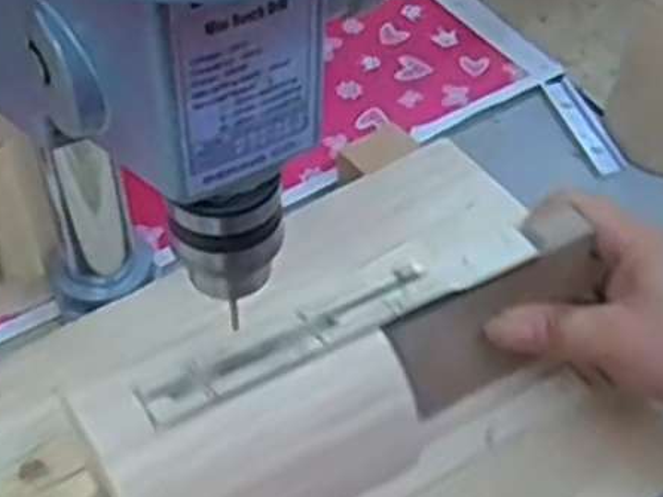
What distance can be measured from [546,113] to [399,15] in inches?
4.86

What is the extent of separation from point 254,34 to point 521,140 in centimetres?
37.4

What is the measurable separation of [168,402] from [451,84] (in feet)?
1.119

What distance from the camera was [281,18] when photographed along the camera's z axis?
0.246 m

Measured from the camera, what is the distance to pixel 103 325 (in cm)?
46.7

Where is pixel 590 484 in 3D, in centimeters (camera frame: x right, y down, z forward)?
(10.3, 9.4, 41.7)

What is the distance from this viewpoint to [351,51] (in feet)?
2.133

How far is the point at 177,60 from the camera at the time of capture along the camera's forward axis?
0.239 metres

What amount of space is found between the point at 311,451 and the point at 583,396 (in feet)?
0.443

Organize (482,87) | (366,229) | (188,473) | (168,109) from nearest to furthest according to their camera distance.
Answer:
(168,109), (188,473), (366,229), (482,87)

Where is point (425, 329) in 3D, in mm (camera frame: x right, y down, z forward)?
(36, 30, 399)

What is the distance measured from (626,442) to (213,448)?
7.11 inches

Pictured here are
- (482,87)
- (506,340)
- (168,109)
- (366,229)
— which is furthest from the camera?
(482,87)

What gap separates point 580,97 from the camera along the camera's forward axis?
24.20 inches

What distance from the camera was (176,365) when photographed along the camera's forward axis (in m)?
0.352

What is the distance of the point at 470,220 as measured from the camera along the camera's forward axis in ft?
1.678

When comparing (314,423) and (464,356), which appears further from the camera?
(464,356)

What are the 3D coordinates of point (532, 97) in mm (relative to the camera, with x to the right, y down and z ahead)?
(118, -88, 616)

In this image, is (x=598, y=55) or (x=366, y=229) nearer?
(x=366, y=229)

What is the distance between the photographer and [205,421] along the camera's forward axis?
340 mm

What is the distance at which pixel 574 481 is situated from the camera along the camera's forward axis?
41.7 cm

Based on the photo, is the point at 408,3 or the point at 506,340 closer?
the point at 506,340

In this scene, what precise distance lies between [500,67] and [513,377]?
10.86 inches
